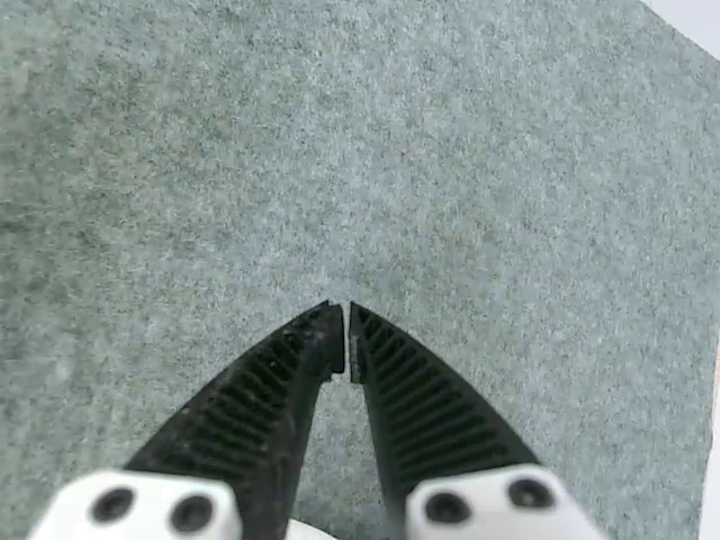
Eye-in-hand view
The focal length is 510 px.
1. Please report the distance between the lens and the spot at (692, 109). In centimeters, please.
39.0 centimeters.
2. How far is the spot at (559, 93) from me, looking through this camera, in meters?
0.328 meters, roughly.
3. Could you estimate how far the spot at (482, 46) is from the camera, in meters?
I'd say 0.301 meters.
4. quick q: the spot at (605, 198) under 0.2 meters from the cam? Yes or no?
no
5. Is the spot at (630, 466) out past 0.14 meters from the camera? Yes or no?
yes
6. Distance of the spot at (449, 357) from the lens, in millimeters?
Approximately 277 millimeters.
